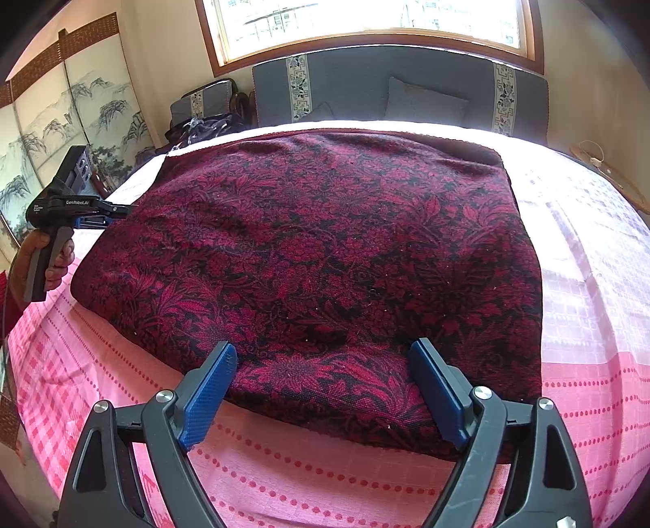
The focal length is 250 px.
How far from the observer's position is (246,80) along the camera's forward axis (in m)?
1.148

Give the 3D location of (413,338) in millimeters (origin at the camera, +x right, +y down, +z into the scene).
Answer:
(44, 30, 114)

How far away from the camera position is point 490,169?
6.33 inches

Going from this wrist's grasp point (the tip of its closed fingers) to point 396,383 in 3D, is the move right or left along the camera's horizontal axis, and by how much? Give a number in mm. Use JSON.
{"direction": "right", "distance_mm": 31}

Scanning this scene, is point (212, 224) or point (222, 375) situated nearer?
point (222, 375)

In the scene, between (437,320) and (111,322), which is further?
(111,322)

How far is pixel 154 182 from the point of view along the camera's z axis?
0.288 m

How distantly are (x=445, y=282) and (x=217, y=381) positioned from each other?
11.5cm

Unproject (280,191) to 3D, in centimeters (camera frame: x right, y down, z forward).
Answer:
(-3.2, -6.3, 17.8)

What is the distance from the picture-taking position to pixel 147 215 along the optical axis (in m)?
0.200

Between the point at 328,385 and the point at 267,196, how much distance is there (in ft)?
0.452

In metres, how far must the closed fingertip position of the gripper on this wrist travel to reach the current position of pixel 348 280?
0.036

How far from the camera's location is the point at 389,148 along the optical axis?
192 millimetres

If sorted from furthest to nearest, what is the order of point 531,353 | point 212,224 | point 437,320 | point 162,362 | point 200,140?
point 200,140 > point 212,224 > point 162,362 > point 437,320 > point 531,353

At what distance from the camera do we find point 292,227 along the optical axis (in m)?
0.157

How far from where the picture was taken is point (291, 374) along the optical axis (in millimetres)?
108

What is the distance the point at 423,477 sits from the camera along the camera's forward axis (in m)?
0.082

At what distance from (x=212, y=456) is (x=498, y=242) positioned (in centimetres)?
19.5

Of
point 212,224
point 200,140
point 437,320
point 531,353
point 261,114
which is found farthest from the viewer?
point 261,114

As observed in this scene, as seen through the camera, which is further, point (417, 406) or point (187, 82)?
point (187, 82)

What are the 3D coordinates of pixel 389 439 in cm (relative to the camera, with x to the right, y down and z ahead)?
(2.8, 6.9, 8.7)

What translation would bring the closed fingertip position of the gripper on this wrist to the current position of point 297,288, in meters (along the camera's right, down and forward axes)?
(-0.015, -0.030, 0.007)

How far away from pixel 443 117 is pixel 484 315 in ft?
3.603

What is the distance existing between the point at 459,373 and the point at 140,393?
0.186m

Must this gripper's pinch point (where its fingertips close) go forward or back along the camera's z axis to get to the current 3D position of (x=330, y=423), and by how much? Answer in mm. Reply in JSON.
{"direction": "back", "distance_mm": 35}

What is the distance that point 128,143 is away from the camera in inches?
50.65

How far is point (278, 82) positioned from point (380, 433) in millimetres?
1455
